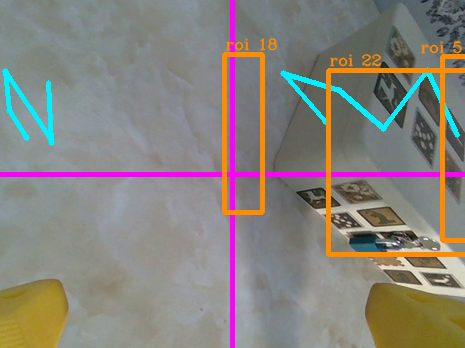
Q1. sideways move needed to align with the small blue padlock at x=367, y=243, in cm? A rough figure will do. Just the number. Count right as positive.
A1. +14

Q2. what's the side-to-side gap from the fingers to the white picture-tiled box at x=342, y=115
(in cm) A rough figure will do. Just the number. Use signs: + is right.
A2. +9

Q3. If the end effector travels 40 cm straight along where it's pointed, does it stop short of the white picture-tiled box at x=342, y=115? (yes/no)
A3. no

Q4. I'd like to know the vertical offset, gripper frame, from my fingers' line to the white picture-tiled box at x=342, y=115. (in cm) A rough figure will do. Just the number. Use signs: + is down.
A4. -2

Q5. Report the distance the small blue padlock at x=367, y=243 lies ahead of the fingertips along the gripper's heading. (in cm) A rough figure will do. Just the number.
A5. 16

